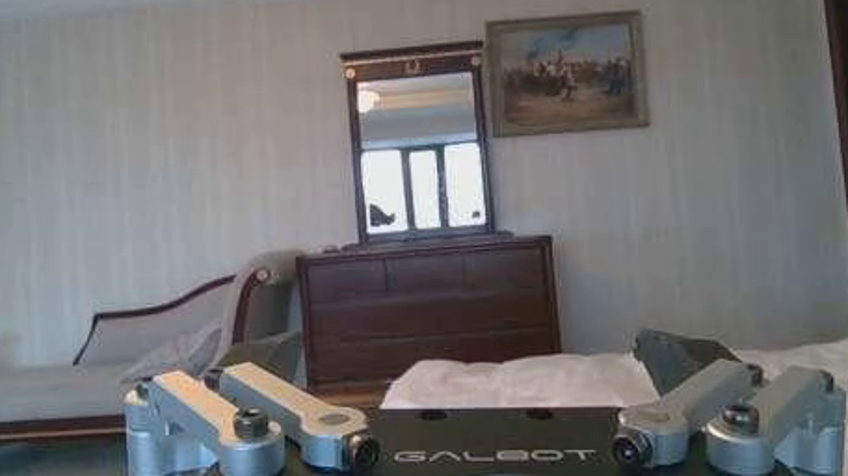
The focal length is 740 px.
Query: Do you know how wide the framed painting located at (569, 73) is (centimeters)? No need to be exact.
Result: The framed painting located at (569, 73) has a width of 79 centimeters.
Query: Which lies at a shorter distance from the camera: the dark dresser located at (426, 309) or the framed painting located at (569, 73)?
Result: Of the dark dresser located at (426, 309) and the framed painting located at (569, 73), nearest the camera position is the dark dresser.
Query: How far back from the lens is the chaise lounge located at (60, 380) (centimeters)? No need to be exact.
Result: The z-distance from the camera to the chaise lounge located at (60, 380) is 328 centimeters.
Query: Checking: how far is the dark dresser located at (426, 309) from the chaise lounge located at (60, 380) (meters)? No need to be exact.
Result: The Euclidean distance from the dark dresser located at (426, 309) to the chaise lounge located at (60, 380) measures 1.67 meters.
